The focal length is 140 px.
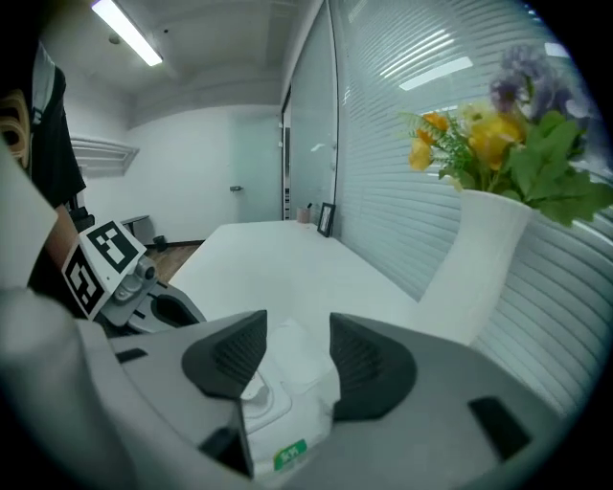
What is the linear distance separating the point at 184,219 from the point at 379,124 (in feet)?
9.981

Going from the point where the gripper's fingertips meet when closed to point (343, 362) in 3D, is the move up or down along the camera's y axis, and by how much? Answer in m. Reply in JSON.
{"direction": "down", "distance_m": 0.022}

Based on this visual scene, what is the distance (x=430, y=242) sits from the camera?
0.265m

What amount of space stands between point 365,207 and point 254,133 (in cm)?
250.3

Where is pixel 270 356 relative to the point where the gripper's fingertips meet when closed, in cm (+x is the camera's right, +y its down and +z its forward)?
(-3.8, 11.6, 7.5)

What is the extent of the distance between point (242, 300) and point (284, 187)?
2.427 m

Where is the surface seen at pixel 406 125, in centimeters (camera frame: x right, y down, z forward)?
(26.9, -30.1, 25.4)

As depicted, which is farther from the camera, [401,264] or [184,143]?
[184,143]

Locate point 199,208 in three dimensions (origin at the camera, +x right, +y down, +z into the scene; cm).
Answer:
(-180.2, -64.1, 222.3)

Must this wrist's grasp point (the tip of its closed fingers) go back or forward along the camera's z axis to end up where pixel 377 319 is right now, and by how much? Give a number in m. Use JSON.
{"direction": "forward", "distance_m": 0.135}

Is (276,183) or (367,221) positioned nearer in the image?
(367,221)

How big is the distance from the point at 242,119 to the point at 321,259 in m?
2.759

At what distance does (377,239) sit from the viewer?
0.439m

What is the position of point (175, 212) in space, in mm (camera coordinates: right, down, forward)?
(-2298, -573, 2127)

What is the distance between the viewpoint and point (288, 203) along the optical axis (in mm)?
2542

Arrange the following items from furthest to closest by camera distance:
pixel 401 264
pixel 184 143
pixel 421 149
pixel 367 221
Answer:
pixel 184 143 > pixel 367 221 > pixel 401 264 > pixel 421 149

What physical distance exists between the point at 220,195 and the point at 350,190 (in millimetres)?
2398

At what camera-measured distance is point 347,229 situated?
623mm

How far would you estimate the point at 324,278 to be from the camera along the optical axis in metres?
0.372

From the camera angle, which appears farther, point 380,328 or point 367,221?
point 367,221

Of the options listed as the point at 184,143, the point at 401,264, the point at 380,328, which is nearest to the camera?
the point at 380,328

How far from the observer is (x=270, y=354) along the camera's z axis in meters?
0.184

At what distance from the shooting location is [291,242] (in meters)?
0.608

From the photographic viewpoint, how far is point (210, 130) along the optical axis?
1800mm

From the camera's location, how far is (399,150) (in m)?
0.300

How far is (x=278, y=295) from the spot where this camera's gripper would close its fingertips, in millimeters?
219

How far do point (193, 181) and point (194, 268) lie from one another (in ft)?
8.255
